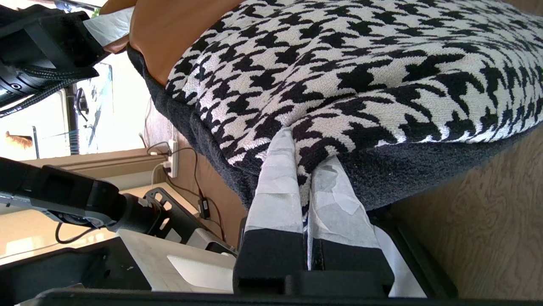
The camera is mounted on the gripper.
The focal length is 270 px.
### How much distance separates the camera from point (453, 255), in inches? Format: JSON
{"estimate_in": 24}

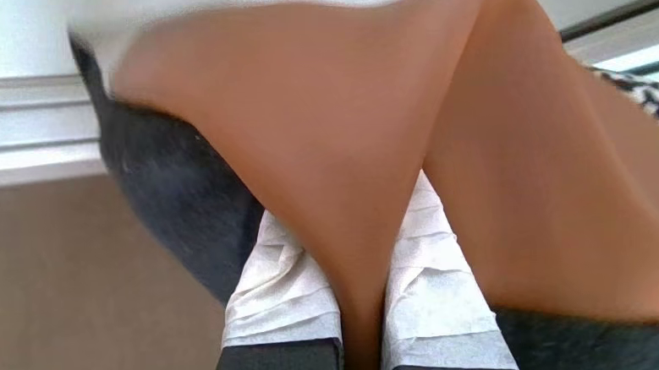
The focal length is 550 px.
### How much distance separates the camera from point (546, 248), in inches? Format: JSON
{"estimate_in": 5}

